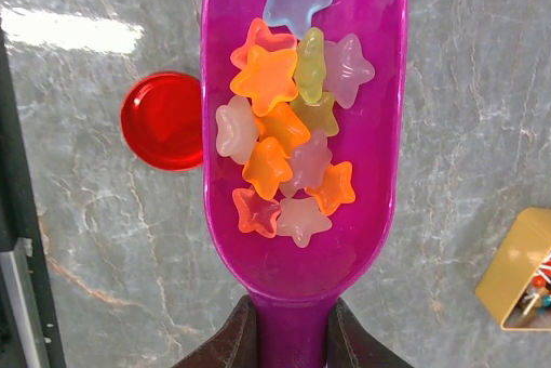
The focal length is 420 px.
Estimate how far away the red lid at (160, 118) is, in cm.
26.4
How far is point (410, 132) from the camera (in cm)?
32.7
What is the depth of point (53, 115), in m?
0.265
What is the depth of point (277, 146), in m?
0.115
